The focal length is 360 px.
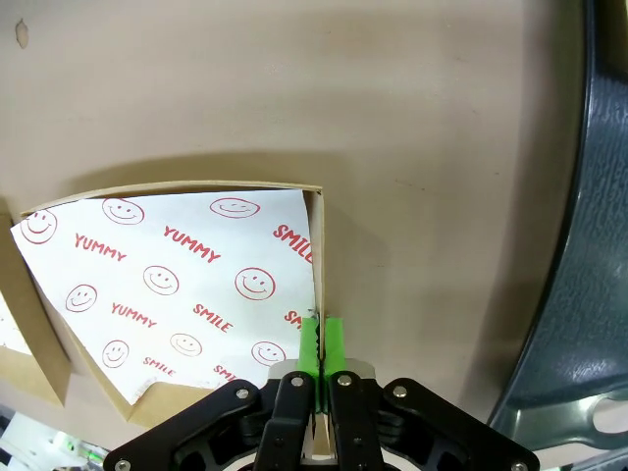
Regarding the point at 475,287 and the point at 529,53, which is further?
the point at 475,287

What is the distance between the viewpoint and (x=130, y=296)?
0.152m

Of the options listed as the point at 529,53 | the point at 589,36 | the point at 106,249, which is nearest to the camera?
the point at 589,36

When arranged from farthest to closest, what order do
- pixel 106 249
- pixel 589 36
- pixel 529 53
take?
pixel 106 249, pixel 529 53, pixel 589 36

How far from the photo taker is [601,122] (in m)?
0.100

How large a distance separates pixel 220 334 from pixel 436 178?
11.9 cm

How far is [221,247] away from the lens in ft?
0.449

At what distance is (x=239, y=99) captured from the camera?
0.390 feet

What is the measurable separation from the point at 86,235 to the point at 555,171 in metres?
0.198

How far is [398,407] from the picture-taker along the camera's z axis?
0.299 ft

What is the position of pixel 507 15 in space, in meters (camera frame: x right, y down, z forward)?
(0.068, -0.081, 0.094)

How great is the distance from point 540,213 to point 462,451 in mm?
103

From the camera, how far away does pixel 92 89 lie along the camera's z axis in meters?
0.119

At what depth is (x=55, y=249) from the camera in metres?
0.131

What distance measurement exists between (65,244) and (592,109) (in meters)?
0.225

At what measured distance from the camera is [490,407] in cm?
19.0

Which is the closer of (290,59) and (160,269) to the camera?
(290,59)

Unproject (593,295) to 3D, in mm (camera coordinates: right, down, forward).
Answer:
(138, 26, 137)

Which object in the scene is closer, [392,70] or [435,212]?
[392,70]

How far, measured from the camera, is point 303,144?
12.5 cm

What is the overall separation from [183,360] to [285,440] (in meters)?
0.119

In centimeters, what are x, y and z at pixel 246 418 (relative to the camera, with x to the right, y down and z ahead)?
(-1.9, 5.0, 9.2)

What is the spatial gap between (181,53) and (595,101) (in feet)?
0.517
